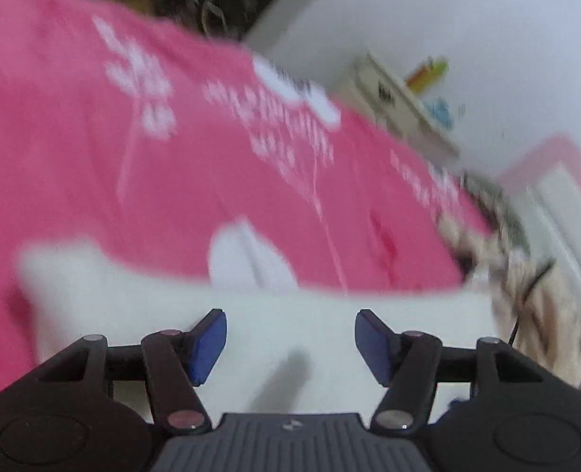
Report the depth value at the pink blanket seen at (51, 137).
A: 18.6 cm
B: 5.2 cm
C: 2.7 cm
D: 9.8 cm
A
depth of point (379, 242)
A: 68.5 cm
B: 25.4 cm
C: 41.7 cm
C
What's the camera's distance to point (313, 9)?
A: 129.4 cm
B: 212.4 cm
A
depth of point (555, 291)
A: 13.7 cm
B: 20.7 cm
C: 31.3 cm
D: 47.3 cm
D
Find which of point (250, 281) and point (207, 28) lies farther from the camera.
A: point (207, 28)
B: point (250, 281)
A
